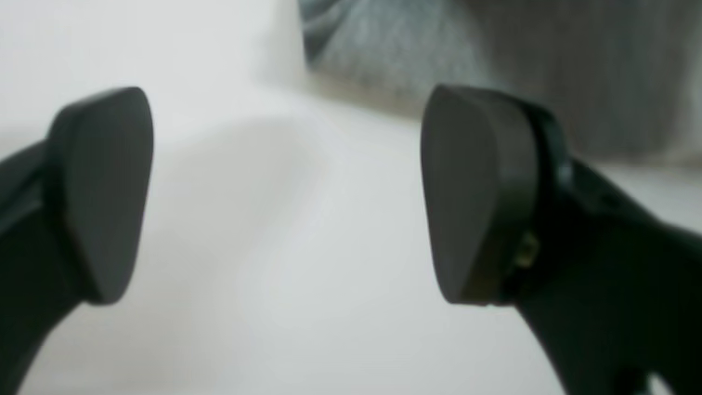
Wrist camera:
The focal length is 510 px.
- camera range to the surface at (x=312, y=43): 0.151 m
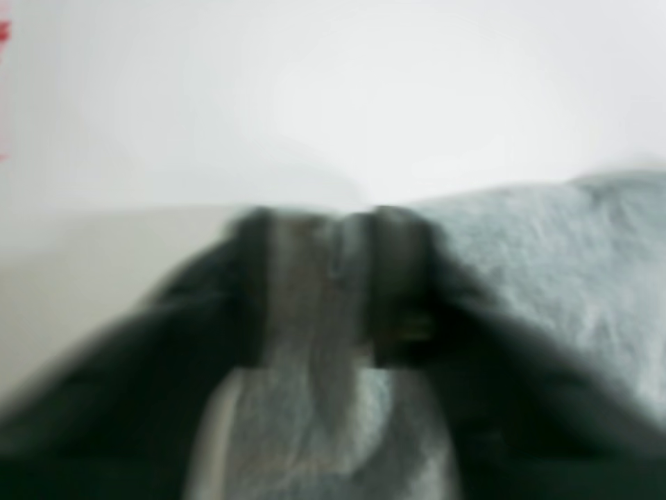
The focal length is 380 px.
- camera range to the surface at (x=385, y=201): 0.123 m
